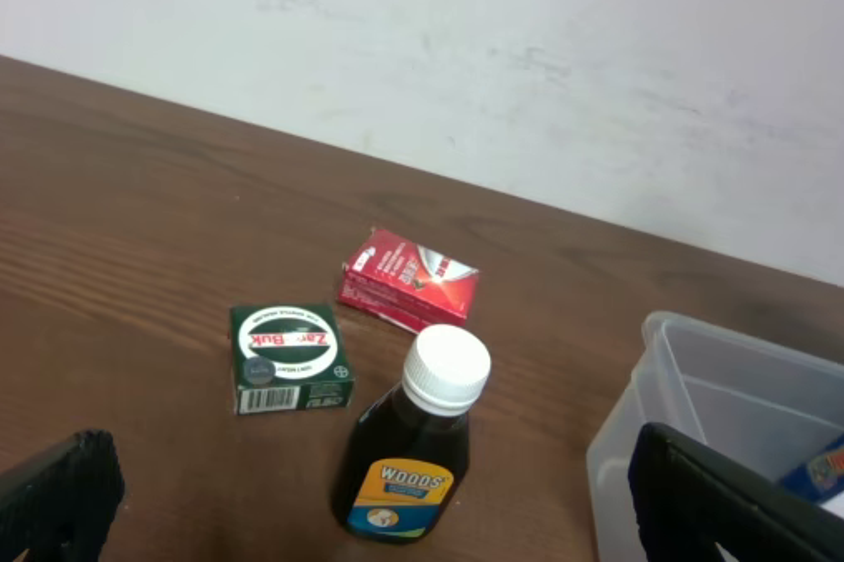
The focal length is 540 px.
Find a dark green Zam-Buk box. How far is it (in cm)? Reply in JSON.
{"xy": [289, 361], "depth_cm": 29.3}
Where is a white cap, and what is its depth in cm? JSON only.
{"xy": [449, 361], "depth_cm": 19.5}
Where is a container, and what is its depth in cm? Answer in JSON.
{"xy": [760, 398], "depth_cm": 31.5}
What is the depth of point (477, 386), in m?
0.195
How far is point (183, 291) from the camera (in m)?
0.358
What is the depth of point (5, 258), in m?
0.345
